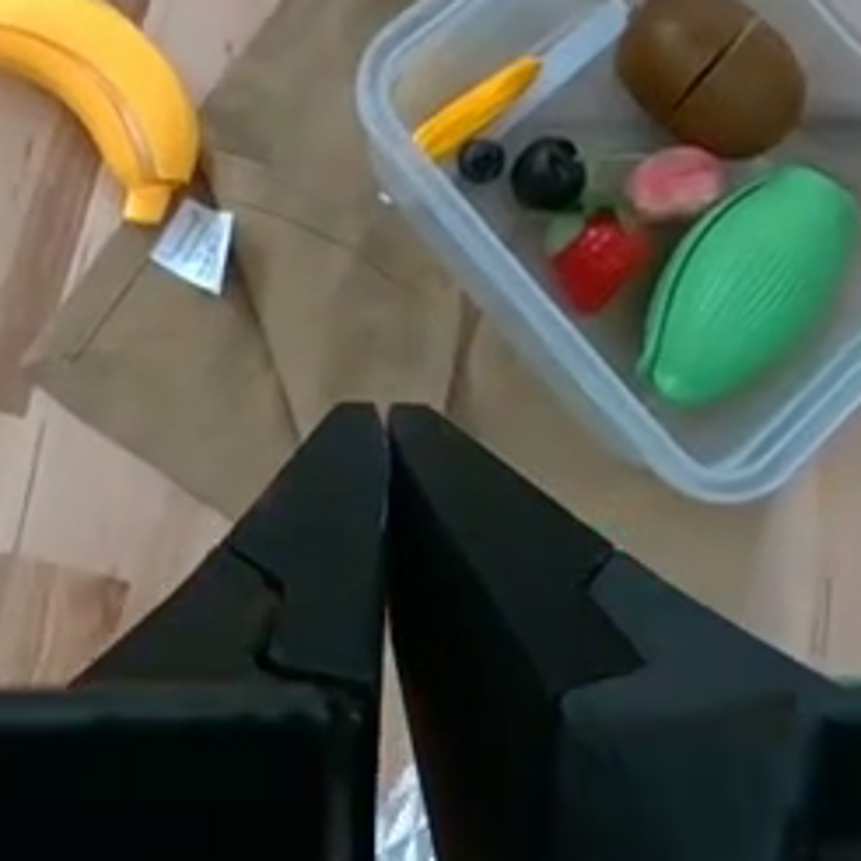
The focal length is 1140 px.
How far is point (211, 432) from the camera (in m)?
0.359
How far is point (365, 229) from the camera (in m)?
0.375
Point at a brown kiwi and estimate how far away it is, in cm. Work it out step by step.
Location: (712, 57)
Endpoints: (644, 4), (778, 137)
Apparent size = sqrt((778 - 644)**2 + (137 - 4)**2) = 189 px
True size ~ 6.4 cm
Depth = focal length * true size / apparent size = 1140 * 6.4 / 189 = 38.6 cm
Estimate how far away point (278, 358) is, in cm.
35.7
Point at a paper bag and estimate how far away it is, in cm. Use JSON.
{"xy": [327, 222], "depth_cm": 36.9}
